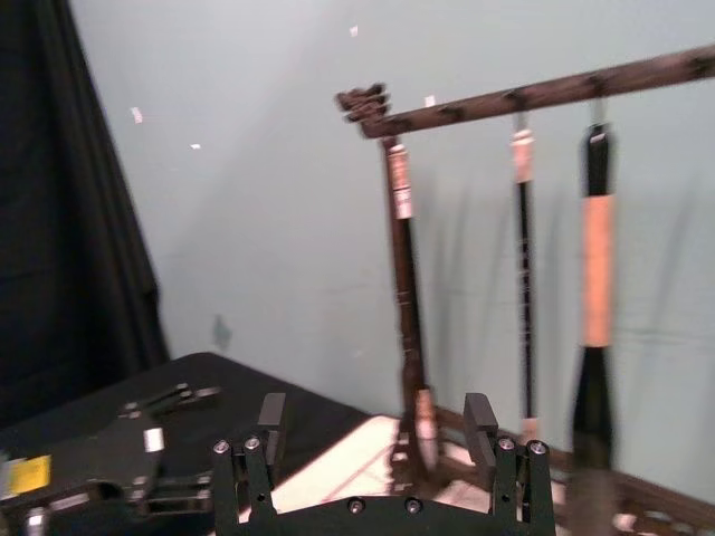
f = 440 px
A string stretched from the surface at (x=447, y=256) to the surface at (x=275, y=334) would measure 13.3 inches.
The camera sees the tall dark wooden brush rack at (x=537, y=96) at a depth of 9.3 inches.
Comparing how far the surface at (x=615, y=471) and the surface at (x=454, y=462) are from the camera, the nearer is the surface at (x=615, y=471).
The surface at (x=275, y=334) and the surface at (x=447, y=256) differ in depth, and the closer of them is the surface at (x=447, y=256).
